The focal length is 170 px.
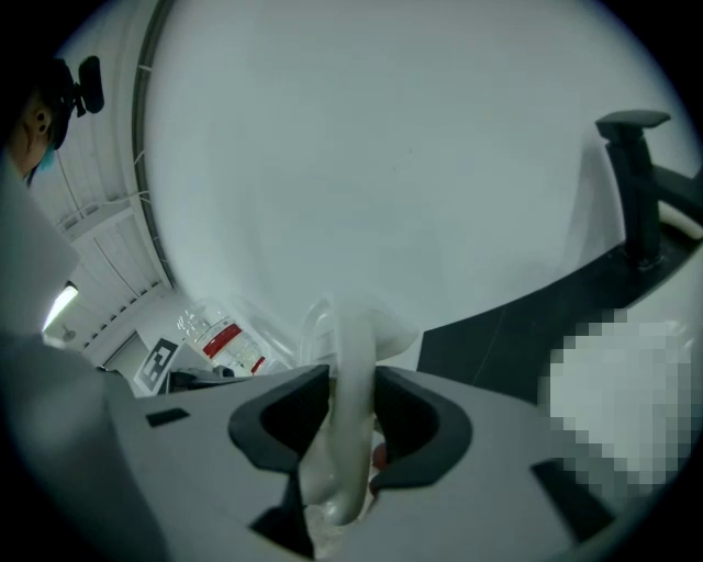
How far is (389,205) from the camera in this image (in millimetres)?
215

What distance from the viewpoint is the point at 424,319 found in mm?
292

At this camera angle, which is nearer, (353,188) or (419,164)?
(419,164)

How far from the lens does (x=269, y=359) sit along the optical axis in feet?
2.248

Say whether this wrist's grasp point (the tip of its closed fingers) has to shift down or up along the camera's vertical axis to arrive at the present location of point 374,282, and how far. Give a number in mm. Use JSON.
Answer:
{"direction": "up", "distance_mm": 49}

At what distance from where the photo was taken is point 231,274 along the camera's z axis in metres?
0.570

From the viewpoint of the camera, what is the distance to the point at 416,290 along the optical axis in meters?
0.267

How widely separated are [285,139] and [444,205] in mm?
269

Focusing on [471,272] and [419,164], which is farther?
[471,272]

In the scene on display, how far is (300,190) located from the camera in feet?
0.845

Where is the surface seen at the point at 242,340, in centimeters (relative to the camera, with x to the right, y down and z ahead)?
(-48.9, 26.8, 63.3)

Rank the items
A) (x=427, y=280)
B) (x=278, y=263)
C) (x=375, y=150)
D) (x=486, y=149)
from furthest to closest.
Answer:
(x=278, y=263)
(x=427, y=280)
(x=375, y=150)
(x=486, y=149)

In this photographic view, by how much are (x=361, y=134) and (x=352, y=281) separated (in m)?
0.241

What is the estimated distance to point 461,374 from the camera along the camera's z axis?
0.182 m

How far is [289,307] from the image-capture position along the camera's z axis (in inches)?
19.04

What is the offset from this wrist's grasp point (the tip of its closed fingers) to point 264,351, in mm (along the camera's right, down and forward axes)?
(-522, 374, 774)

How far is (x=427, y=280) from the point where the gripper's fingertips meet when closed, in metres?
0.197

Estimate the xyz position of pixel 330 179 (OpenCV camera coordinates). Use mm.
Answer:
(-34, -154, 228)

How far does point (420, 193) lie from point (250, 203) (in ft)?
1.150

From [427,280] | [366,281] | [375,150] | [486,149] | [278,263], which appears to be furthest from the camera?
[278,263]

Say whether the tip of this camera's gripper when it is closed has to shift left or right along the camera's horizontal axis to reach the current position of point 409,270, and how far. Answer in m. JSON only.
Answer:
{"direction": "right", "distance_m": 0.097}

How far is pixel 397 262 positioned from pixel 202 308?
33.55 inches

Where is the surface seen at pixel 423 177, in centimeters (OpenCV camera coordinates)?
(8.8, -12.8, 17.6)

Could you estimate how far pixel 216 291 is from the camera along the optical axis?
0.800 meters

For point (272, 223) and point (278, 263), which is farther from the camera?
point (278, 263)

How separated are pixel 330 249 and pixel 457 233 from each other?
20.9cm
